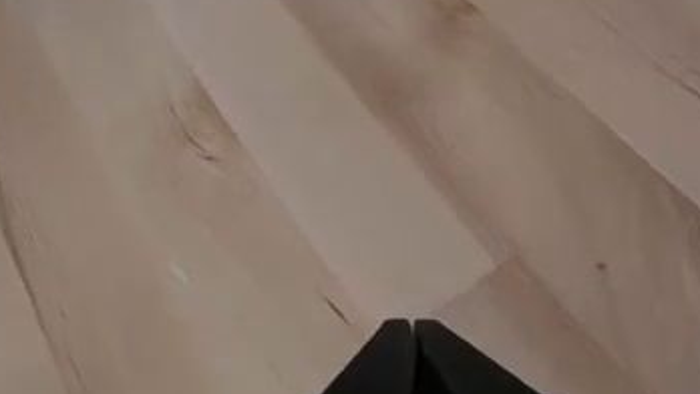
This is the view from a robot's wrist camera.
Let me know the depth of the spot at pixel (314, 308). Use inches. Around 7.7 inches.
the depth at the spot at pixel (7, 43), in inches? Around 11.5 inches.
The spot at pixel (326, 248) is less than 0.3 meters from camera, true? Yes.
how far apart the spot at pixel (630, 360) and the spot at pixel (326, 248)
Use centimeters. Around 9.2 centimeters.
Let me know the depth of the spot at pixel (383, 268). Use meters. Around 0.194 meters.
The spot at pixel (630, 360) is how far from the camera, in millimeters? Around 163 millimeters.
